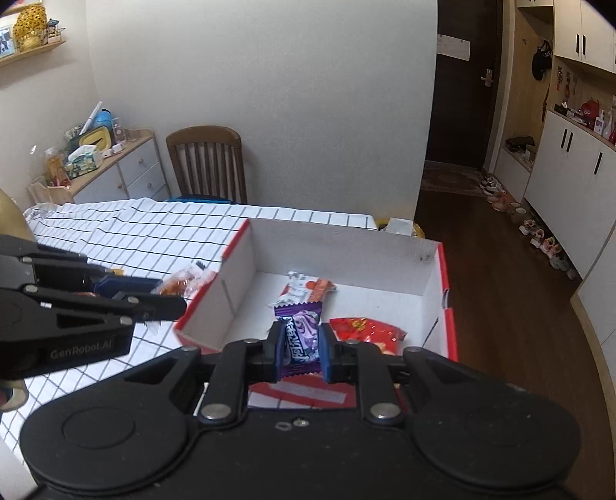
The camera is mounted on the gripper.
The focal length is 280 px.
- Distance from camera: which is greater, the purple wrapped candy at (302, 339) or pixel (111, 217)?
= pixel (111, 217)
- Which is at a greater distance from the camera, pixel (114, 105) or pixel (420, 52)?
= pixel (114, 105)
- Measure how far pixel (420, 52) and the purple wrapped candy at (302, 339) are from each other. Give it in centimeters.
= 116.6
